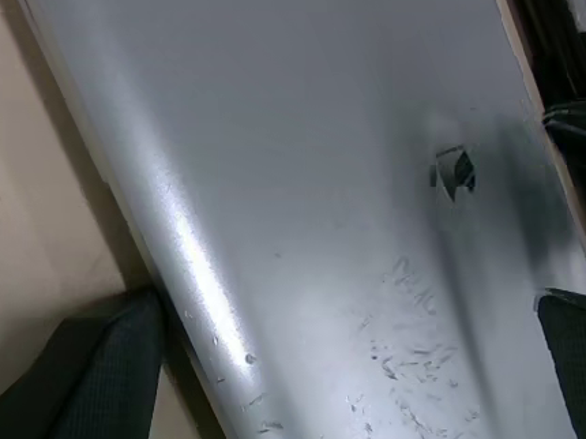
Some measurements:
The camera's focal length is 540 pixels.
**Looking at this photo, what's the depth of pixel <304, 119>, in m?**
0.121

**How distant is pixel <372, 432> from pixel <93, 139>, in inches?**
3.2

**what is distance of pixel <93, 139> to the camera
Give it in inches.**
3.6

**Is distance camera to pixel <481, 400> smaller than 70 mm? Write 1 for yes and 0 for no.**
0

